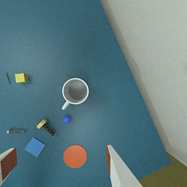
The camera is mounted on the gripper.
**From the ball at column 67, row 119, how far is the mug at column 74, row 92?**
10.3 centimetres

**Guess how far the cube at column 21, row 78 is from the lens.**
42.0 centimetres

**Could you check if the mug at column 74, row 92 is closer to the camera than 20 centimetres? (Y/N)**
N

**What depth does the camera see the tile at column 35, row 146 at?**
45.0 centimetres

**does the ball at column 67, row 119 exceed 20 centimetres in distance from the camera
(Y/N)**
Y

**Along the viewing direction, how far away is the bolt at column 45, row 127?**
43.4 centimetres

